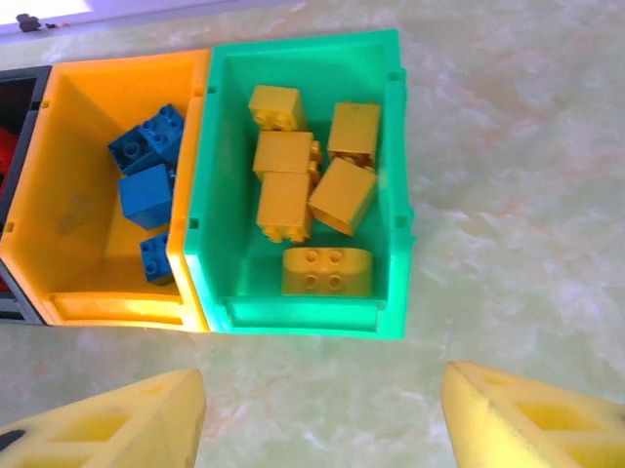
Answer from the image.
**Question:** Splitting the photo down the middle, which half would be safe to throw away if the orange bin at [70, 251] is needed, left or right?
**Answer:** Right.

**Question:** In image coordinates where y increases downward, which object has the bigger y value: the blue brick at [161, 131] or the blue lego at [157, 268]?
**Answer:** The blue lego.

